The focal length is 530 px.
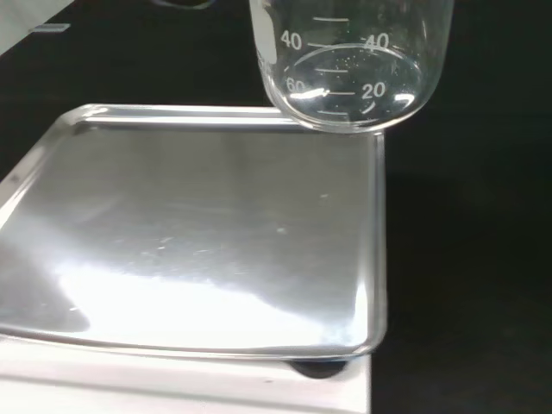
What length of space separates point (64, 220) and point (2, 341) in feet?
0.204

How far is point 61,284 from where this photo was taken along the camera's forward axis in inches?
8.71

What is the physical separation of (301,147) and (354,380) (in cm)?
13.1

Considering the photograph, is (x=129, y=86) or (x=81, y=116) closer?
(x=81, y=116)

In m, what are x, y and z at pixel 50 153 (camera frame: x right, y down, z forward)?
(-0.127, -0.031, 0.297)

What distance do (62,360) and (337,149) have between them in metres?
0.161

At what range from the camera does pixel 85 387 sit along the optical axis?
0.194m

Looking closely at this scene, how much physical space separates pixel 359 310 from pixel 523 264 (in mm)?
148

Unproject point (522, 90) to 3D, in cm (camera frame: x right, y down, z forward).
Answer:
(20.0, -9.6, 43.7)

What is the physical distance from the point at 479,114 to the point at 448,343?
0.221 m

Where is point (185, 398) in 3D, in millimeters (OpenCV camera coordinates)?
(-33, 68, 188)

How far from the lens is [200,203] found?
0.833ft

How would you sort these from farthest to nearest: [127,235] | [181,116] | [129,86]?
[129,86], [181,116], [127,235]

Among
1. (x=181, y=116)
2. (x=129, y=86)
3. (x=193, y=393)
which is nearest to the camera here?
(x=193, y=393)

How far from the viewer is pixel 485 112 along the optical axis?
418 millimetres

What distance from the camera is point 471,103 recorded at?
430 mm

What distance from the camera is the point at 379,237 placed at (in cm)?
22.5

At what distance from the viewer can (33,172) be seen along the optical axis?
28.3 cm

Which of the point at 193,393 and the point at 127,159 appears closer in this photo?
the point at 193,393

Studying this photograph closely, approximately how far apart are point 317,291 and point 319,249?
0.073ft

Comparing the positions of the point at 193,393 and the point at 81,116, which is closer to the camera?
the point at 193,393

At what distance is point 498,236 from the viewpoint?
31.6 cm

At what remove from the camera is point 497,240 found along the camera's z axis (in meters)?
0.315
